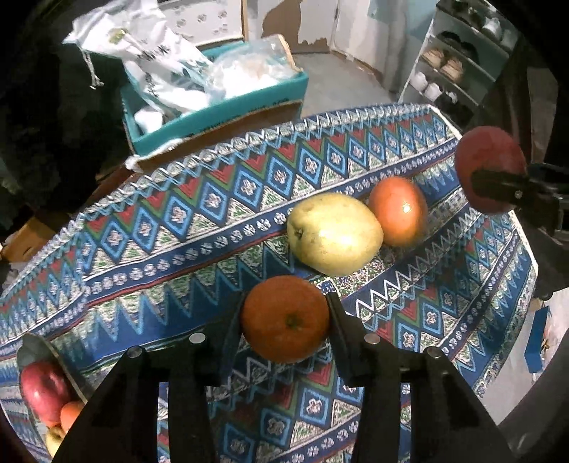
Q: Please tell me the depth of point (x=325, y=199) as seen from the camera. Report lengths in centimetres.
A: 15.1 centimetres
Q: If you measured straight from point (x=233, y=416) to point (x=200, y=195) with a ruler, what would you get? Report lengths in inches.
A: 7.8 inches
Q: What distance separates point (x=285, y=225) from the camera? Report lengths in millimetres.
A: 204 millimetres
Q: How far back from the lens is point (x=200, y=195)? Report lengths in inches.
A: 7.7 inches
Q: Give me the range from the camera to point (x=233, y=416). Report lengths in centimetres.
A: 12.7 centimetres
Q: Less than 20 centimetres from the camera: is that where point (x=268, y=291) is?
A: yes
